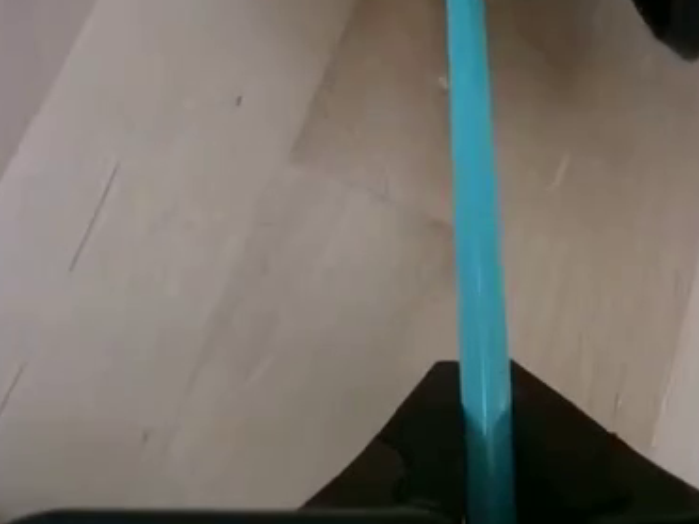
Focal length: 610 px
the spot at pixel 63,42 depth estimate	125mm
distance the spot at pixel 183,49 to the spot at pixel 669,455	134mm
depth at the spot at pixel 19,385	113mm
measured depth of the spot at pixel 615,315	130mm
